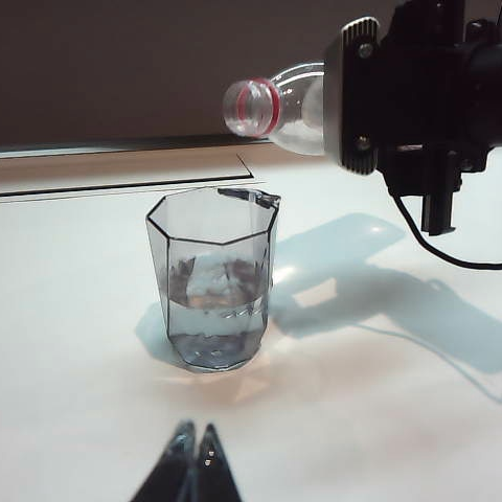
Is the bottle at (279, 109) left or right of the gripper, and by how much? right 1.1 in
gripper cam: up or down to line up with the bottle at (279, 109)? up
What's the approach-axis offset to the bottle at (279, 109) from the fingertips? 9.3 in
